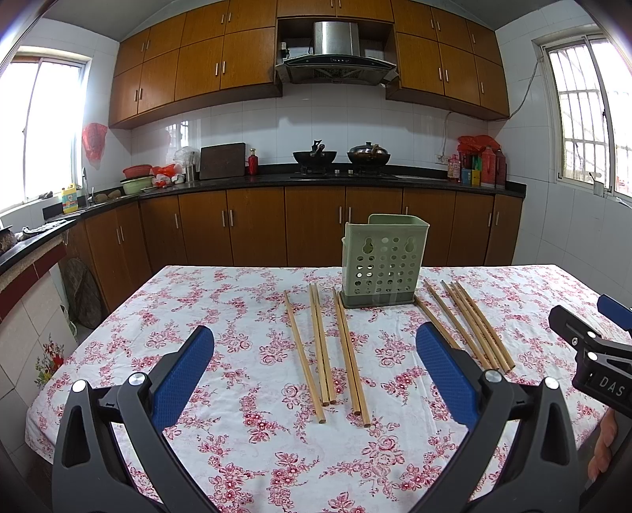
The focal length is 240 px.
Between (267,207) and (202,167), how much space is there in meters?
0.90

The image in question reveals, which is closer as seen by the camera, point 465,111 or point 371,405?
point 371,405

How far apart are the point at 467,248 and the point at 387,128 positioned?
119.1 cm

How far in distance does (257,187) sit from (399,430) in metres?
1.47

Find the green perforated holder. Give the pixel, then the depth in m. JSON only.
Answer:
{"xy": [381, 263], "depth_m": 0.367}

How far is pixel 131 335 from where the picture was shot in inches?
11.13

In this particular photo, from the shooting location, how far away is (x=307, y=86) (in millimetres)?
1691

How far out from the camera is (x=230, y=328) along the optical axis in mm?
337

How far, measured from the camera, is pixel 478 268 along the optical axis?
1.756 ft

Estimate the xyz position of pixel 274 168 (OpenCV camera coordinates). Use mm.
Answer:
(-339, -736, 1923)

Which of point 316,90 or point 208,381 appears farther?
point 316,90

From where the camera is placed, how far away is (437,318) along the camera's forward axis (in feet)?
1.16

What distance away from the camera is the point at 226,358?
0.28 metres

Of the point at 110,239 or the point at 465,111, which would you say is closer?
the point at 110,239

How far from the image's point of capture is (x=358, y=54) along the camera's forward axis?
4.374 ft

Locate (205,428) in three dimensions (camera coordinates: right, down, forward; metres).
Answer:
(-0.107, 0.168, 0.176)

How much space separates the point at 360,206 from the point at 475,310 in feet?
3.97

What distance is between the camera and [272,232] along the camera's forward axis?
155.5 cm
